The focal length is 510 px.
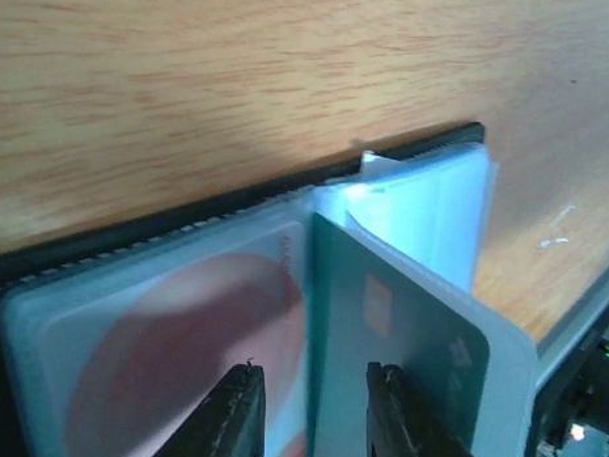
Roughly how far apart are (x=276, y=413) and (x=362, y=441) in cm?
2.1

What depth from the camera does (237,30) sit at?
0.092m

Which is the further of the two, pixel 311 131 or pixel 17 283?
pixel 311 131

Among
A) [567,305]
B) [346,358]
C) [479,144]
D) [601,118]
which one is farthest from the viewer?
[567,305]

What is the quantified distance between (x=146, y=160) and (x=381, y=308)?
0.050 meters

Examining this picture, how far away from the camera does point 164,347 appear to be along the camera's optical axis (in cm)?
9.0

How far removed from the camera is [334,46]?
111 mm

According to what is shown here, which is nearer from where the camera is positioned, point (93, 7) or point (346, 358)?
point (93, 7)

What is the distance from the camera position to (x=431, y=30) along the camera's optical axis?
0.442 ft

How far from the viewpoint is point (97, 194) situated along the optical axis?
83 mm

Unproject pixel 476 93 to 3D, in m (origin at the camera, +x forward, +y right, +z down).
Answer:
(0.162, 0.055, -0.043)

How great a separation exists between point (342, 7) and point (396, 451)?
0.286ft

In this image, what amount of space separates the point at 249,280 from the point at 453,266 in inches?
3.14

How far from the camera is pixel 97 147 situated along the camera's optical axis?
81 mm

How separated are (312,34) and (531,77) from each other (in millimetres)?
119

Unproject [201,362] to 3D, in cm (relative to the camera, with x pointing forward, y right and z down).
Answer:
(9.7, -1.9, 2.5)

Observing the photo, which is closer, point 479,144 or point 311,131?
point 311,131

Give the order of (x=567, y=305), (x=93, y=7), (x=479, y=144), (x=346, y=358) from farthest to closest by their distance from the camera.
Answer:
(x=567, y=305) > (x=479, y=144) > (x=346, y=358) > (x=93, y=7)

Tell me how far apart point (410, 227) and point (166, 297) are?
0.230 feet

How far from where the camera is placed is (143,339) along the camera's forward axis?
8.6 centimetres

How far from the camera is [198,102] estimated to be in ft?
0.298

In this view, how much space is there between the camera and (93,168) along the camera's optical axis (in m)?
0.081

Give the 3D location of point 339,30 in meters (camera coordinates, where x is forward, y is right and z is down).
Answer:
(0.110, 0.008, -0.043)
